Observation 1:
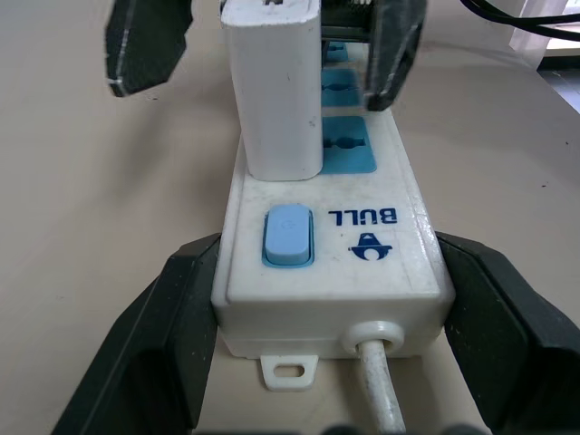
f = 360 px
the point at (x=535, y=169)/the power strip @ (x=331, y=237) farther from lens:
The point at (x=535, y=169)
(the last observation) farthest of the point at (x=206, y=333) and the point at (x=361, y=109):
The point at (x=361, y=109)
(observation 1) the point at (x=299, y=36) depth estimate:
7.8cm
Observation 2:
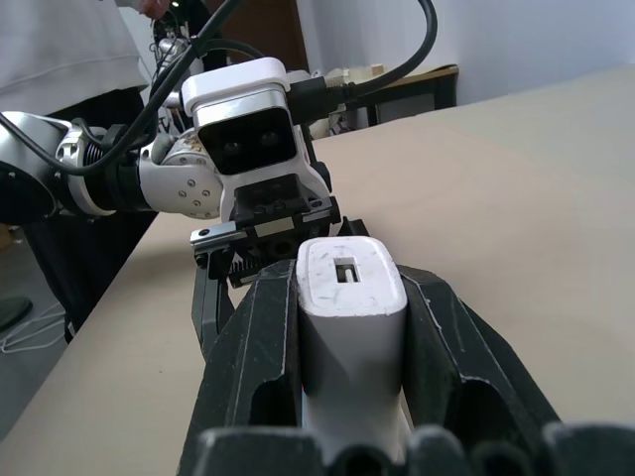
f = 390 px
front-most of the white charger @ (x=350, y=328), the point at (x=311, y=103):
The white charger @ (x=350, y=328)
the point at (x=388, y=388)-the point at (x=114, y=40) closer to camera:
The point at (x=388, y=388)
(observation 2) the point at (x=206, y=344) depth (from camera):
14.5cm
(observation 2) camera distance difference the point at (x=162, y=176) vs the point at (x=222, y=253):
10.3cm
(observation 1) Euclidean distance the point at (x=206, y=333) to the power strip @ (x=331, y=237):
3.8cm
